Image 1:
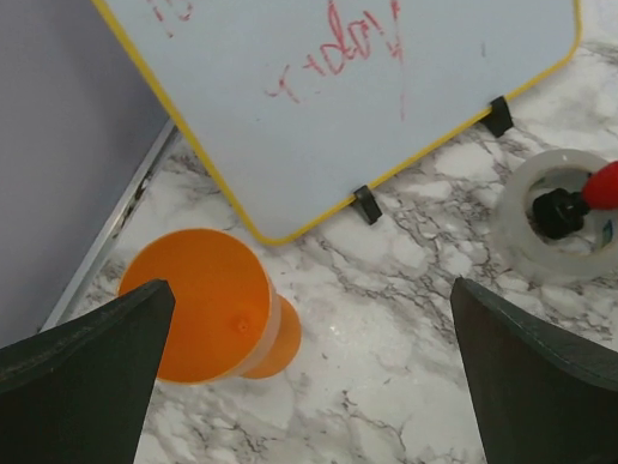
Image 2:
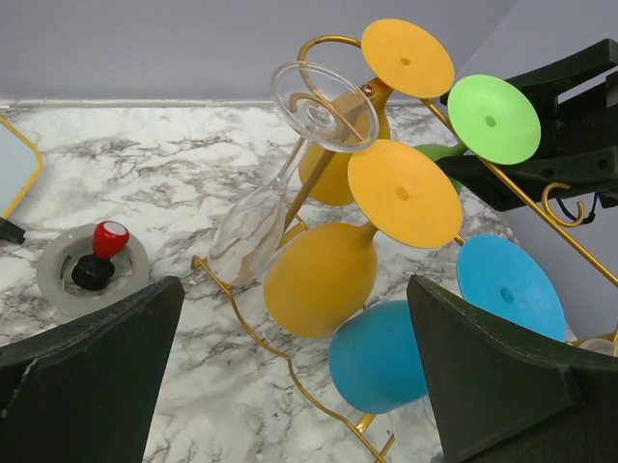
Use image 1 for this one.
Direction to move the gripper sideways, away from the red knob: left.
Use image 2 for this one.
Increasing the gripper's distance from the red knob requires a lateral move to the right.
